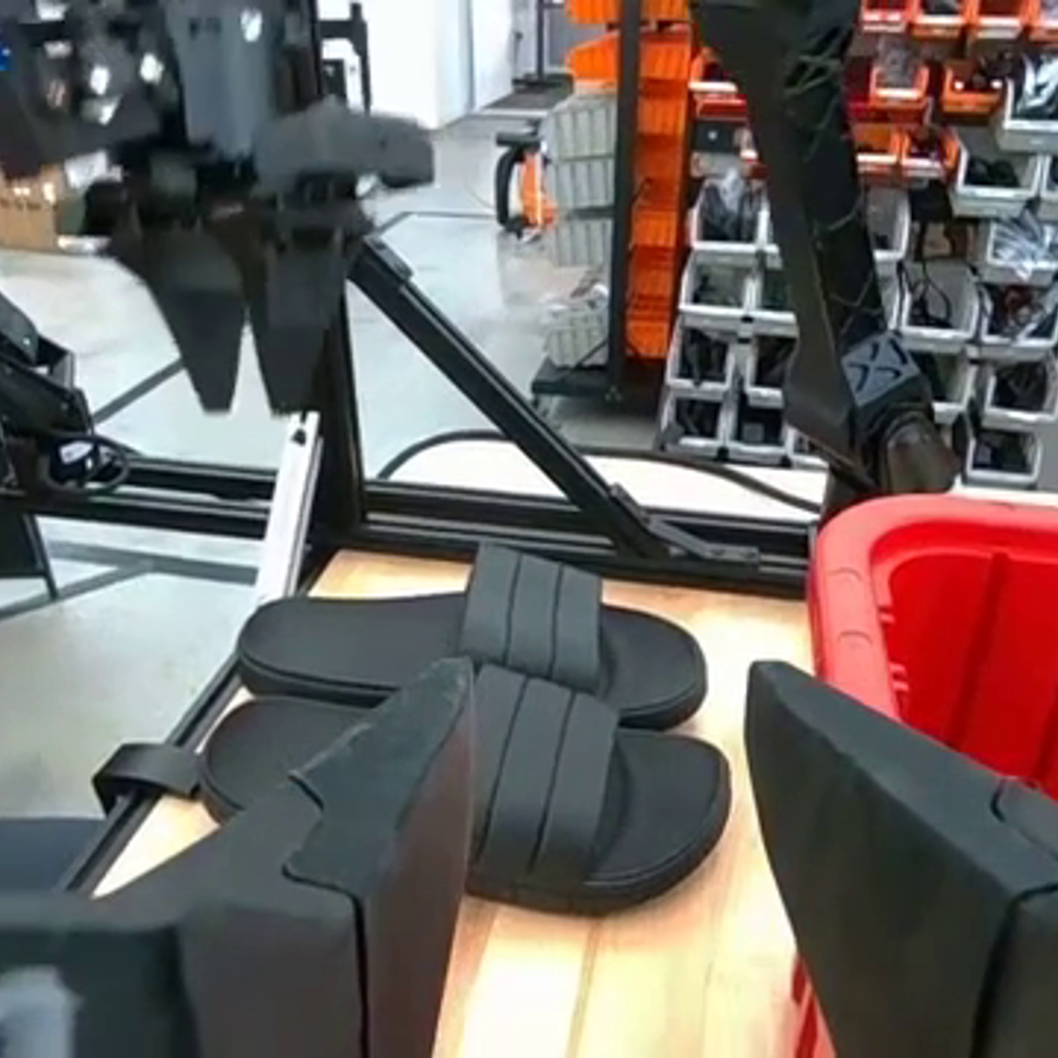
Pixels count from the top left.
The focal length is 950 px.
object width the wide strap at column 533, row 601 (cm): 7.4
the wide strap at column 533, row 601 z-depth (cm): 52.2
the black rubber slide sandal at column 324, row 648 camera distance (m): 0.534
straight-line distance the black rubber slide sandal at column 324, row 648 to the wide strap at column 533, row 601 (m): 0.121
